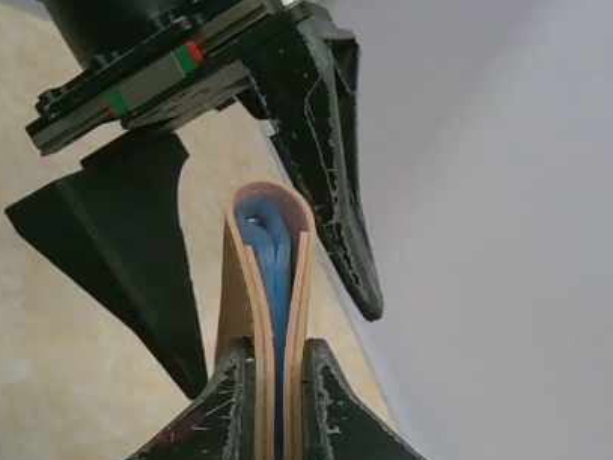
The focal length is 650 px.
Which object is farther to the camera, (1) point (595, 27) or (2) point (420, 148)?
(2) point (420, 148)

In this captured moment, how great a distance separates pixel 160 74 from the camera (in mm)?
179

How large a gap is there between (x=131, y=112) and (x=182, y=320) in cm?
6.5

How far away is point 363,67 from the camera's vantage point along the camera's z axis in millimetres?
783

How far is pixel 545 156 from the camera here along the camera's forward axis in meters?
0.642

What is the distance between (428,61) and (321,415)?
682 mm

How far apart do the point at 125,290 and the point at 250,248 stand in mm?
66

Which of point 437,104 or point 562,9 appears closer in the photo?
point 562,9

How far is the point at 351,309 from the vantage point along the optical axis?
74.2 cm

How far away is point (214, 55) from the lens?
0.568 ft

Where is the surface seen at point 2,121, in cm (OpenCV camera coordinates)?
(-24.2, -8.6, 52.1)

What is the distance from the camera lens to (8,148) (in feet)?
1.669

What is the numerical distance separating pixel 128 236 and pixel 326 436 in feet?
0.425

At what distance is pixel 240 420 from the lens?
97 millimetres

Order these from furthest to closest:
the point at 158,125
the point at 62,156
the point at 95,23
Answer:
1. the point at 62,156
2. the point at 158,125
3. the point at 95,23

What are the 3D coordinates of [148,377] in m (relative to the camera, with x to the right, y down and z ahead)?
(-0.117, 0.110, 0.477)

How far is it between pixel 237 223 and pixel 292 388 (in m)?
0.043

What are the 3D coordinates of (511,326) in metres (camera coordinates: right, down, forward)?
(0.203, 0.096, 0.643)

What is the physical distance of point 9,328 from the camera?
0.420 metres

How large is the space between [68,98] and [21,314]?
29.2cm

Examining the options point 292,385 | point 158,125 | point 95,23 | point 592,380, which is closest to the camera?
point 292,385

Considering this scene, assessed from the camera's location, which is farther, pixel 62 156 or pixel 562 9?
pixel 562 9

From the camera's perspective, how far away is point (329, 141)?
17.6cm
